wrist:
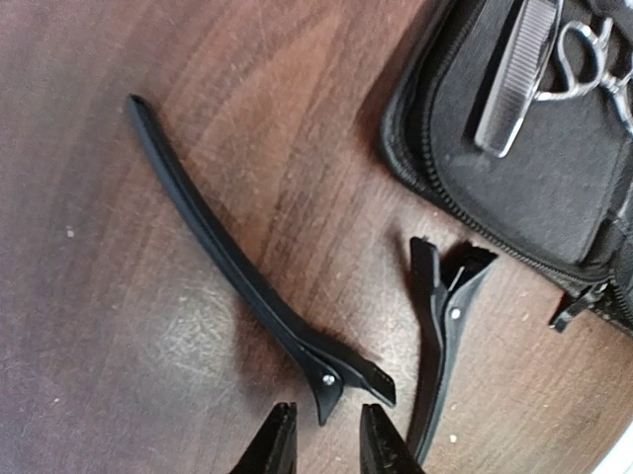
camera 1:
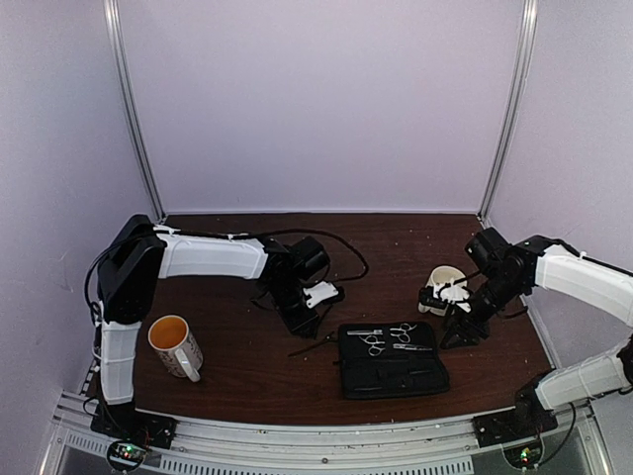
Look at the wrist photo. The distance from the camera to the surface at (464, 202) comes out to 82 millimeters.
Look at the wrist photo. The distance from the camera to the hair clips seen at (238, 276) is 88 millimeters.
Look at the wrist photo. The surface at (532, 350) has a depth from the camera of 109 millimeters.
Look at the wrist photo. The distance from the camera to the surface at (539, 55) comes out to 74 millimeters.
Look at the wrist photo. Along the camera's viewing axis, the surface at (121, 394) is 99 millimeters out.
